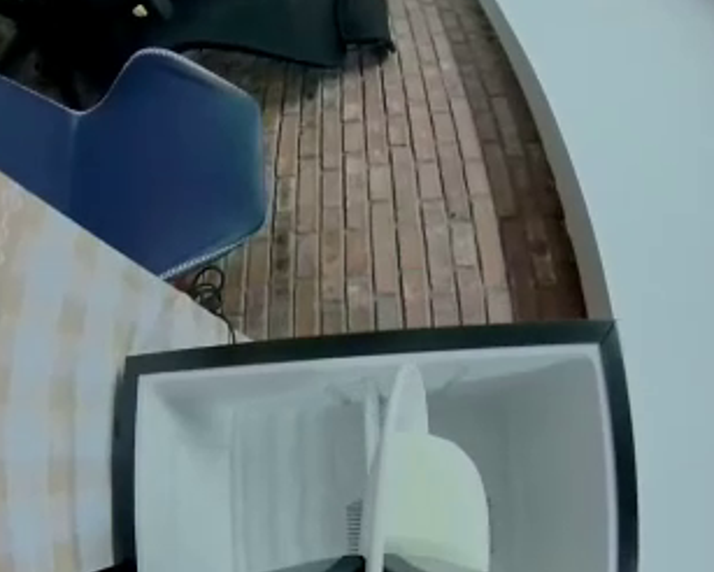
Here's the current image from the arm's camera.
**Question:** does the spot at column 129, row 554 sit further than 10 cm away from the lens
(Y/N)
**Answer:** Y.

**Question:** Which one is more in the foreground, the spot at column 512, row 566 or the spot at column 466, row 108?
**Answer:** spot at column 512, row 566

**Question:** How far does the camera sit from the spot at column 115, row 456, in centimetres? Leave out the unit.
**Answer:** 28.3

